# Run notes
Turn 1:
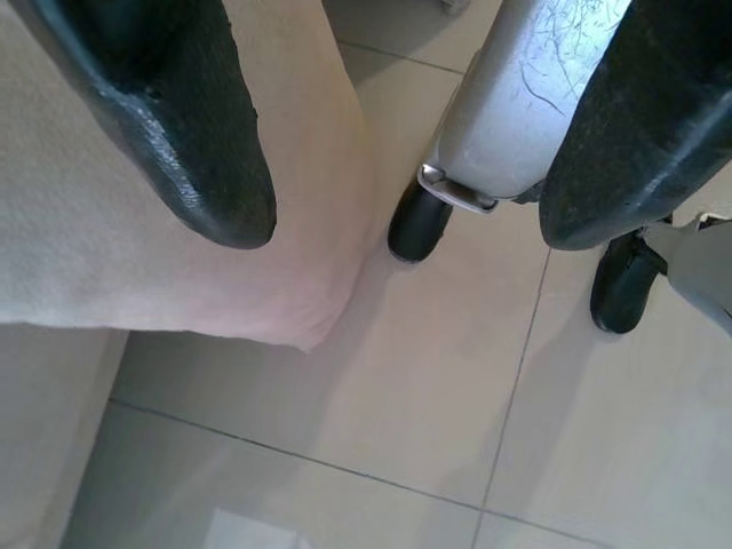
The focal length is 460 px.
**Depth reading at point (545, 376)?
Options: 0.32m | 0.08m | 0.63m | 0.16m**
0.63m

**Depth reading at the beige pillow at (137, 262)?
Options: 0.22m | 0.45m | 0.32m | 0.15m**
0.22m

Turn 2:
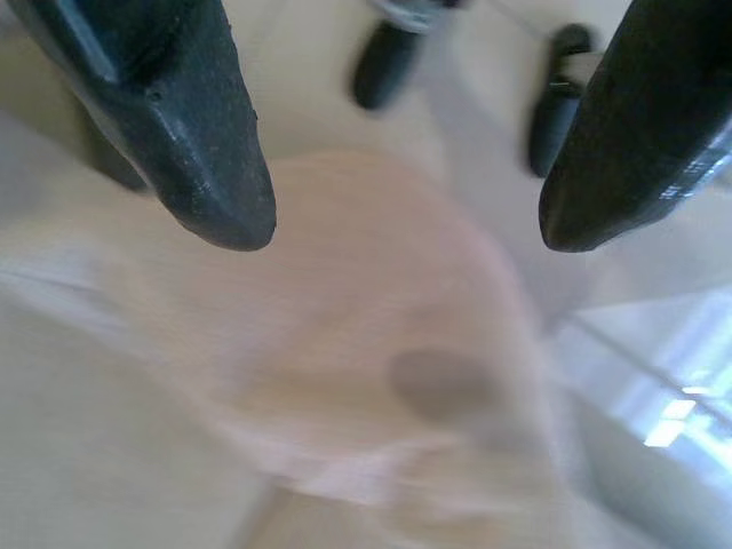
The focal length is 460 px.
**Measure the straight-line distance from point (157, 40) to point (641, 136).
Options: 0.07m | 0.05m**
0.07m

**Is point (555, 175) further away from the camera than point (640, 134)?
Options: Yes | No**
Yes

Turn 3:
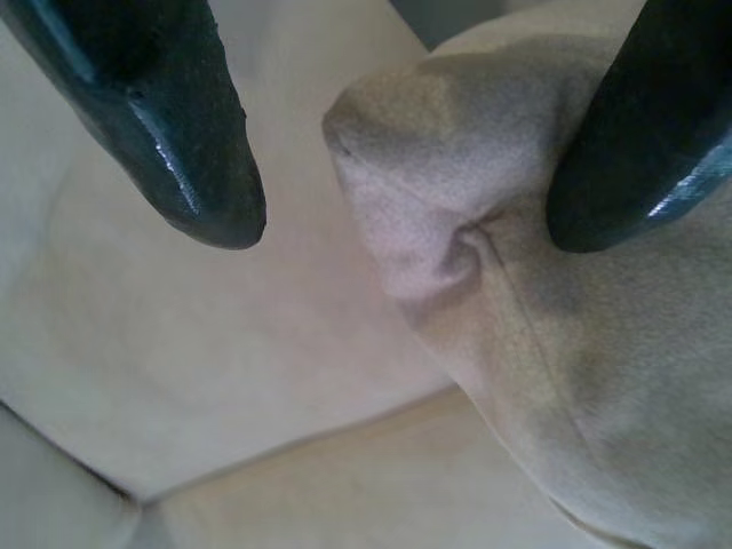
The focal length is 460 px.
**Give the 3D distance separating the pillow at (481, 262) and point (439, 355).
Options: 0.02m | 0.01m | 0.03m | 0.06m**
0.03m

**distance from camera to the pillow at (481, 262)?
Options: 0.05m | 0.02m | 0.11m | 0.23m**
0.11m

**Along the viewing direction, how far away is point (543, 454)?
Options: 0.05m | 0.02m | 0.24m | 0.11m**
0.11m

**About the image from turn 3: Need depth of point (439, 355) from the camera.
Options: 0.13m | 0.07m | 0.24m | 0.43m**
0.13m

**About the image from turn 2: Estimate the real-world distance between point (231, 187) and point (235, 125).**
0.01m

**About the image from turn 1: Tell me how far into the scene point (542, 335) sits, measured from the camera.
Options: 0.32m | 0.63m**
0.63m

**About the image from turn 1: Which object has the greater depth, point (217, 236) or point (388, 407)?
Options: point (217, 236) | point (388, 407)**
point (388, 407)

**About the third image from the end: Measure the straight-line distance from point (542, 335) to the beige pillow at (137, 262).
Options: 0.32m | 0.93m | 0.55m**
0.55m

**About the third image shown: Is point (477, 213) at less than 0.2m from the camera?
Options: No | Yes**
Yes

